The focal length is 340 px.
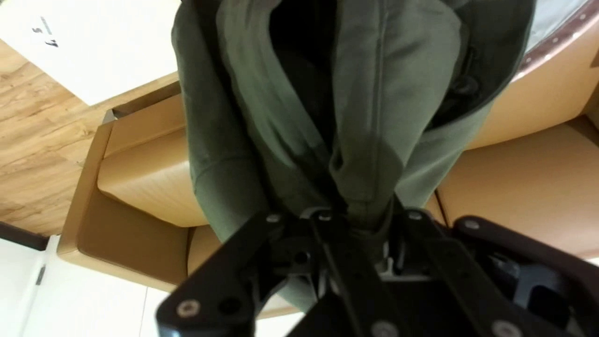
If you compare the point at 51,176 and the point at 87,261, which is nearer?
the point at 87,261

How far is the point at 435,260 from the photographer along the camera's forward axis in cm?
9.4

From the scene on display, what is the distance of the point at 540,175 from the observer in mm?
1164

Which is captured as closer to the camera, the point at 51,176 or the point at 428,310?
the point at 428,310

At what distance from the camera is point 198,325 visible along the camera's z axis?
0.260ft

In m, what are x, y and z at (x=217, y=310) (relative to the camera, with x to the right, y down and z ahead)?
(-0.021, 0.034, 0.084)

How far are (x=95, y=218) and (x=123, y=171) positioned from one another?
191 millimetres

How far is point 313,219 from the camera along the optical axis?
0.404 feet

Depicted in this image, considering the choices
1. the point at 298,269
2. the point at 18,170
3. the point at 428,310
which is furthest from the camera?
the point at 18,170

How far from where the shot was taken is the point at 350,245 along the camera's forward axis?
10.1cm

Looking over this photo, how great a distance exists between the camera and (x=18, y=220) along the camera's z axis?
2.266 m

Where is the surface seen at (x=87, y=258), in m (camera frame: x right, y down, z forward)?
(-0.727, 0.303, 1.166)

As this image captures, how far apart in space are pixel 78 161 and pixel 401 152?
6.923 feet

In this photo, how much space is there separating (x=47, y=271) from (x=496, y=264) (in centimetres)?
289.6

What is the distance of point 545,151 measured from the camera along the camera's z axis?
3.877 ft

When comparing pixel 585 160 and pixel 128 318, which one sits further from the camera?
pixel 128 318

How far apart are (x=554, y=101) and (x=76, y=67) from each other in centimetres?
134.5

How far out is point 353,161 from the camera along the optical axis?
0.416 feet

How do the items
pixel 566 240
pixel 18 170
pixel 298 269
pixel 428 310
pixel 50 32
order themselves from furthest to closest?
pixel 18 170
pixel 566 240
pixel 50 32
pixel 298 269
pixel 428 310

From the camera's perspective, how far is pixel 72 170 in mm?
1894

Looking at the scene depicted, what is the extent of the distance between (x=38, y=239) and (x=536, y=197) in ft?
9.726

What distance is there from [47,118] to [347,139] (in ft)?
6.135

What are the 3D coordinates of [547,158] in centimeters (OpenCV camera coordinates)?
(83.7, -3.6, 117.1)
